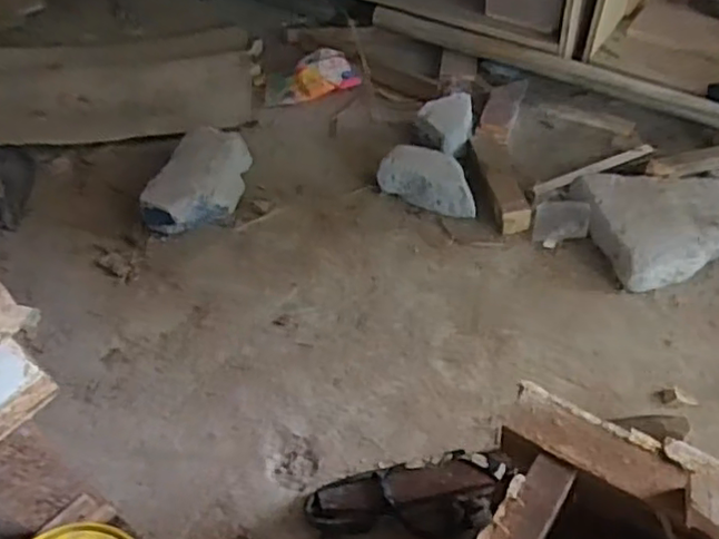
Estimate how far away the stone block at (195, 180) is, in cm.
110.8
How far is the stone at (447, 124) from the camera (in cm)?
114.6
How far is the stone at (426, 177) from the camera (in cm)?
108.0
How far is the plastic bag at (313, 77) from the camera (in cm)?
128.2
